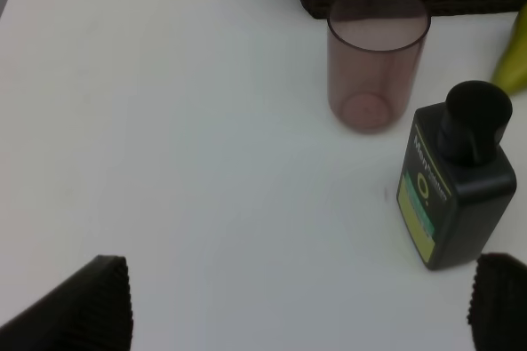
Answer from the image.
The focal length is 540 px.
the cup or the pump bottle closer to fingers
The pump bottle is closer.
